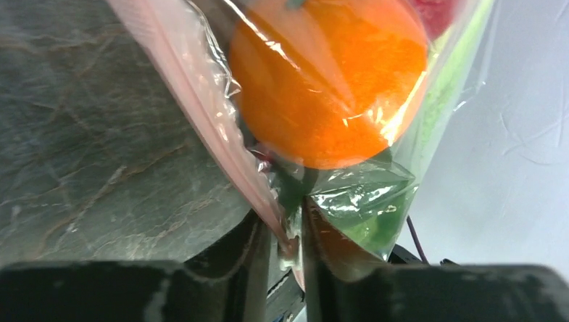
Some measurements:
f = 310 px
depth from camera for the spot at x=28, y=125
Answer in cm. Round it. about 8 cm
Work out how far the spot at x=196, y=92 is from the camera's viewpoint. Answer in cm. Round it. about 10 cm
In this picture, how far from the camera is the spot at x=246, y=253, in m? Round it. about 0.08 m
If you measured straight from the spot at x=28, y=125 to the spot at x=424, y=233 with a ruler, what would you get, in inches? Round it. about 30 in
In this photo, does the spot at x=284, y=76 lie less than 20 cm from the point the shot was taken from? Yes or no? yes
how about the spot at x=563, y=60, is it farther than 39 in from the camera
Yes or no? no
